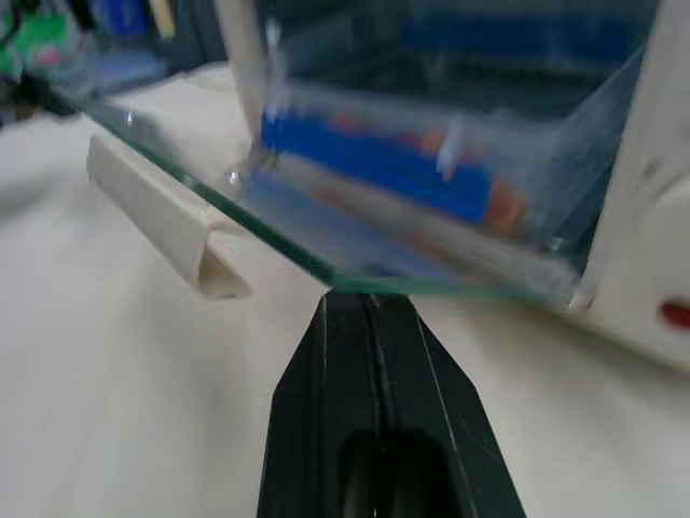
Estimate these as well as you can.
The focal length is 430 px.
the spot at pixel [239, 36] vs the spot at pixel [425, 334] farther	spot at pixel [239, 36]
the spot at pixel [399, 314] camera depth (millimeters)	74
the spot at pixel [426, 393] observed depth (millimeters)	61
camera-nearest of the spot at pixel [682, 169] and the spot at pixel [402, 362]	spot at pixel [402, 362]
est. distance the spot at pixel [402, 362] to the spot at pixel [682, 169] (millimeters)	113
